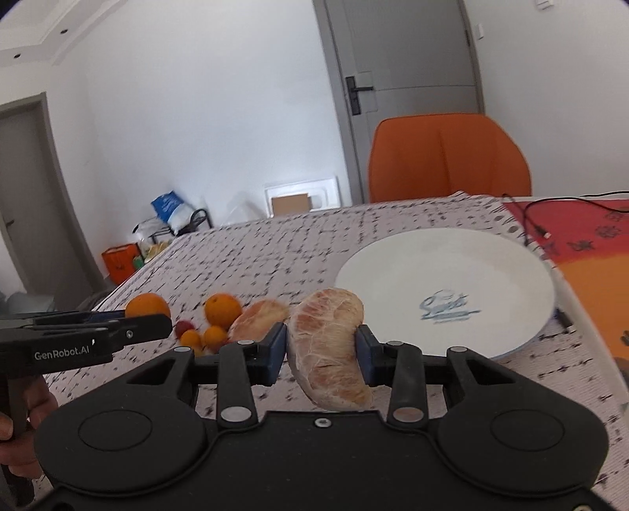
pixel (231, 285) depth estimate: 0.37 m
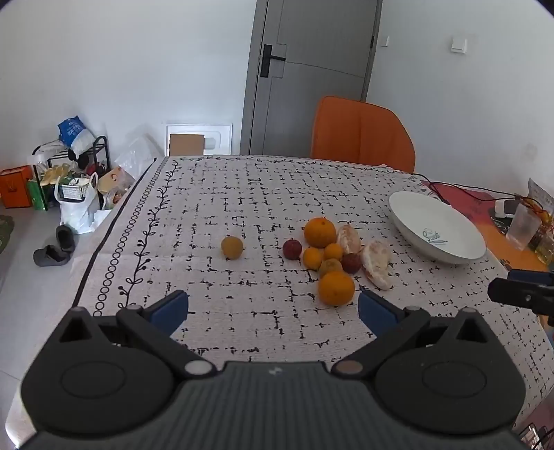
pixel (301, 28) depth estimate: 1.30 m
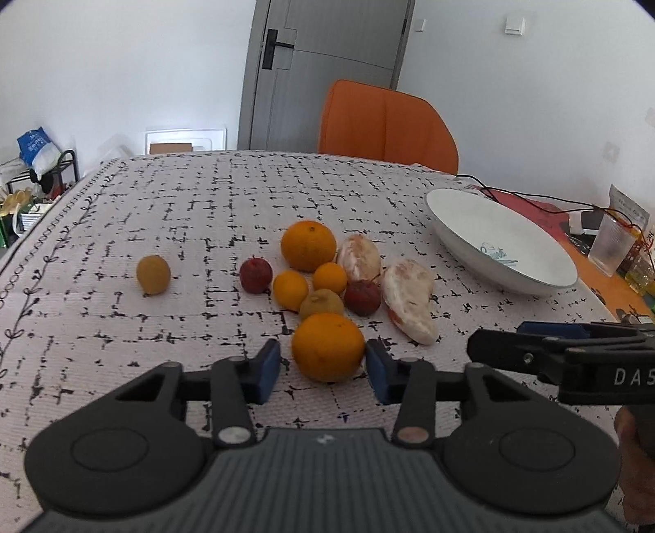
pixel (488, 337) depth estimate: 0.13 m
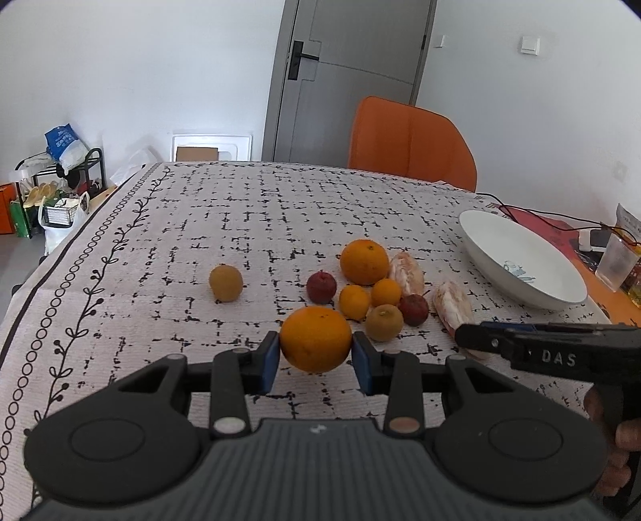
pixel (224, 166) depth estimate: 0.46 m
